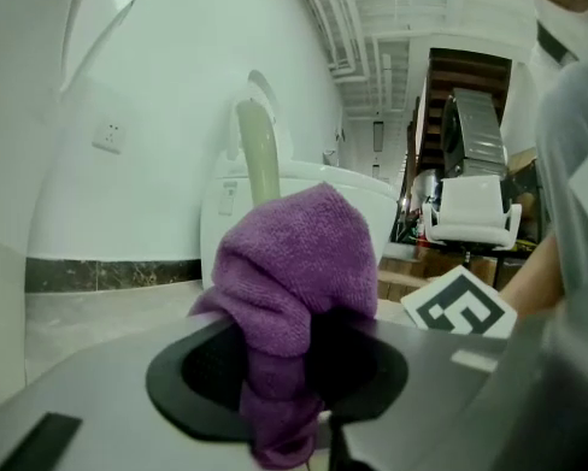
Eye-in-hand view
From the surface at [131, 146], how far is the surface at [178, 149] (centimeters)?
Around 17 cm.
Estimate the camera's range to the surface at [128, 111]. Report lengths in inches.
Looks like 13 in.
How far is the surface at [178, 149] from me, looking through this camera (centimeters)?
That's 51 cm.
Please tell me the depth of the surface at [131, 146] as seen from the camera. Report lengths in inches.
Around 14 in.
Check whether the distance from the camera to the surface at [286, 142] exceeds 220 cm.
No.
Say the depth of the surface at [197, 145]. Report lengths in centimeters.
Around 57 cm.
